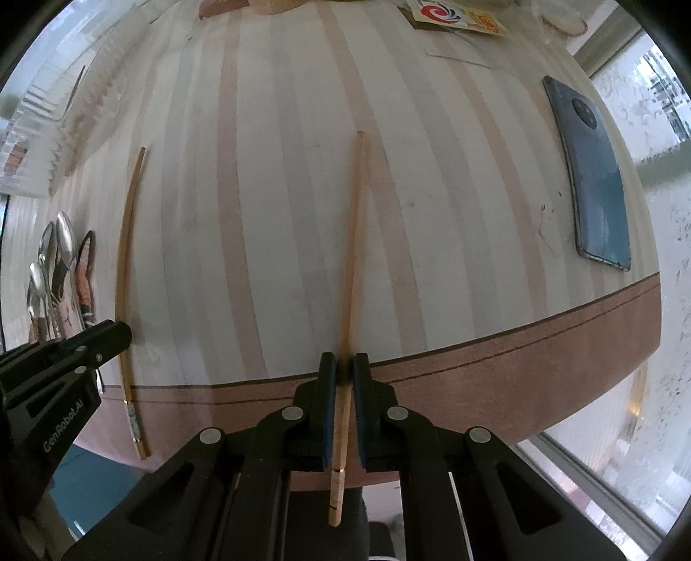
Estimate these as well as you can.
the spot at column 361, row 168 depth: 12.6 cm
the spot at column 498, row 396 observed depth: 12.4 cm
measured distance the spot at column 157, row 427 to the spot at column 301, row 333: 12.9 cm
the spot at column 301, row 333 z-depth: 12.8 cm
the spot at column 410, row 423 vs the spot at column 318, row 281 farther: The spot at column 318, row 281
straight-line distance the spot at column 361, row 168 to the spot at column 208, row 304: 10.7 cm
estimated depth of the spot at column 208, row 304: 13.0 cm
